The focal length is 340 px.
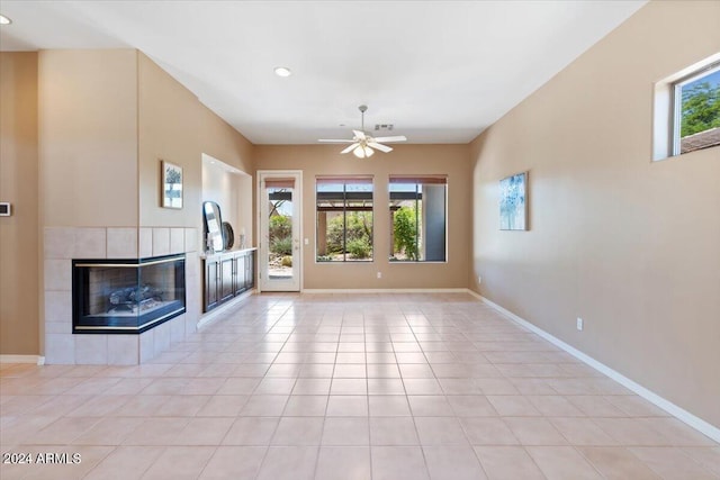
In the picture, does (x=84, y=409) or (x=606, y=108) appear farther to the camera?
(x=606, y=108)

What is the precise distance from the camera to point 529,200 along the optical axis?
4.48m

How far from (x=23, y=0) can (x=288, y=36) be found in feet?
6.56

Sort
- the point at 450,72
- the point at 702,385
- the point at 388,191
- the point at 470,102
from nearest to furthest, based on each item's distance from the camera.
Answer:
1. the point at 702,385
2. the point at 450,72
3. the point at 470,102
4. the point at 388,191

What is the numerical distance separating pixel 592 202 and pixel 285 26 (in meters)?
3.26

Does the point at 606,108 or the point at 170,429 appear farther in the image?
the point at 606,108

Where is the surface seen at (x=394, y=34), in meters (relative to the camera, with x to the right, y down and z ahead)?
(0.31, -1.85, 3.04)

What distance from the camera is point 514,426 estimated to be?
89.5 inches

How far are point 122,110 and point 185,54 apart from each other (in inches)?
32.6

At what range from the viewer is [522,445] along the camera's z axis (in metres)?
2.08

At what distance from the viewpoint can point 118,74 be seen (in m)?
3.30

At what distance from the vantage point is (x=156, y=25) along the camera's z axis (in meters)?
2.91

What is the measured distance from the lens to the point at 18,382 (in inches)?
116

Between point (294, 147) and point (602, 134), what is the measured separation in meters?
5.41

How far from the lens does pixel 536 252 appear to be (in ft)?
14.1

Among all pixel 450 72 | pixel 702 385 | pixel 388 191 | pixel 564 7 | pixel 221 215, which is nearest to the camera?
pixel 702 385

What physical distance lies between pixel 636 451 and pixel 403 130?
17.2ft

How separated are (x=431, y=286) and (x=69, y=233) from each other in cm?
586

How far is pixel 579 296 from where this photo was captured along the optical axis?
11.2 ft

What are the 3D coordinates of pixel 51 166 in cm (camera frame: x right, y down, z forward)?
(-300, -71, 328)

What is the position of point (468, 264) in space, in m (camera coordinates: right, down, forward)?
(2.26, 0.51, 7.03)

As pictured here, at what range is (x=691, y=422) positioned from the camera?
227 centimetres

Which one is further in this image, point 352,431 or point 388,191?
point 388,191
